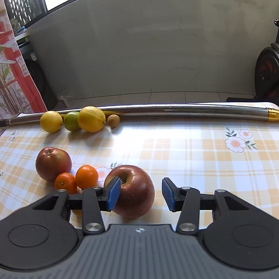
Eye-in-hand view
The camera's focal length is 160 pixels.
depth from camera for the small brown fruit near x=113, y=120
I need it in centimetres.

33.3cm

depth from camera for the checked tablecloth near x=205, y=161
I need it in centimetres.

23.9cm

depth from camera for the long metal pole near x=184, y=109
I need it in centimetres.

31.5cm

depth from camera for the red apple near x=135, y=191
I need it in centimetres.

14.5cm

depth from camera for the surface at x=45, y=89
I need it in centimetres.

139.1cm

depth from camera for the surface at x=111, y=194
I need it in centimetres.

10.5cm

